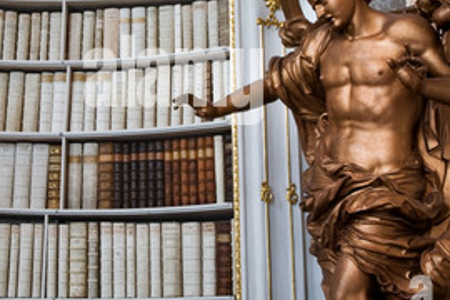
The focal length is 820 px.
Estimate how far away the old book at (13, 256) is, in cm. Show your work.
Edge pixels: (15, 225), (11, 297)
Actual size ≈ 32.9 cm
Size in the image = √((15 - 11)² + (297 - 225)²) = 72 px
Distance from the camera = focal length × actual size / size in the image = 820 × 32.9 / 72 = 374.7 cm
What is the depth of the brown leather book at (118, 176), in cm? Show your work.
Edge pixels: (118, 144), (117, 207)
Actual size ≈ 29.4 cm
Size in the image = √((118 - 117)² + (207 - 144)²) = 63 px
Distance from the camera = focal length × actual size / size in the image = 820 × 29.4 / 63 = 382.7 cm
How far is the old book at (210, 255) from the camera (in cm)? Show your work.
Edge pixels: (208, 222), (209, 296)
Actual size ≈ 32.5 cm
Size in the image = √((209 - 208)² + (296 - 222)²) = 74 px
Distance from the camera = focal length × actual size / size in the image = 820 × 32.5 / 74 = 360.1 cm
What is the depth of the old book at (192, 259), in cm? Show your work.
Edge pixels: (190, 222), (192, 296)
Actual size ≈ 32.6 cm
Size in the image = √((192 - 190)² + (296 - 222)²) = 74 px
Distance from the camera = focal length × actual size / size in the image = 820 × 32.6 / 74 = 361.2 cm
